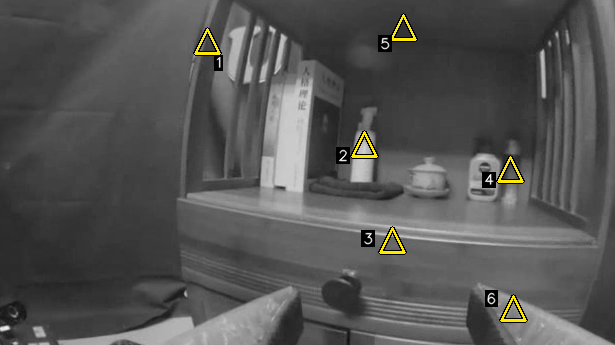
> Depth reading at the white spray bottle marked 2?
63.7 centimetres
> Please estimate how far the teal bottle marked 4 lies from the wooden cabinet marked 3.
38.3 centimetres
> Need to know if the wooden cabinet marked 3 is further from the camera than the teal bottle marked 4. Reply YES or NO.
NO
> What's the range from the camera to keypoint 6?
10.2 centimetres
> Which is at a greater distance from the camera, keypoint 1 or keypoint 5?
Keypoint 5
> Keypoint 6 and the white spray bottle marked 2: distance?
55.2 centimetres
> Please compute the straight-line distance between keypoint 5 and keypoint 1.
36.1 centimetres
